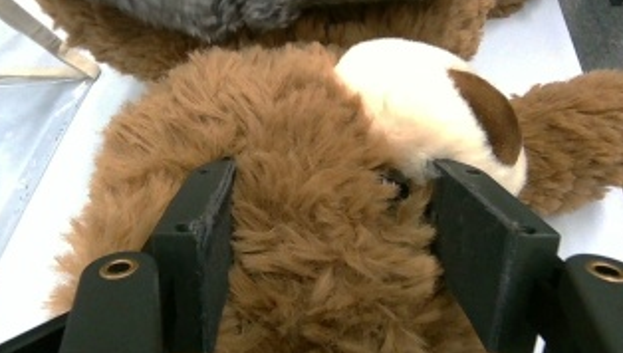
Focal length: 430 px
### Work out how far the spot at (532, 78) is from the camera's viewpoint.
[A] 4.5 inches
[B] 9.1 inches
B

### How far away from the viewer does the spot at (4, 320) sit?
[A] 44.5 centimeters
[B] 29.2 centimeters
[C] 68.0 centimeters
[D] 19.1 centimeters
D

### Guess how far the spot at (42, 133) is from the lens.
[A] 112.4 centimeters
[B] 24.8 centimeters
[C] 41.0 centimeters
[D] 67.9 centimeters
B

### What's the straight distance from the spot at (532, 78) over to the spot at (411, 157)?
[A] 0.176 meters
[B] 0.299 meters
A

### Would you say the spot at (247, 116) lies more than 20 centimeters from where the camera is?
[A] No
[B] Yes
A

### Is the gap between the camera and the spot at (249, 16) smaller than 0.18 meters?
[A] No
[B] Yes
B

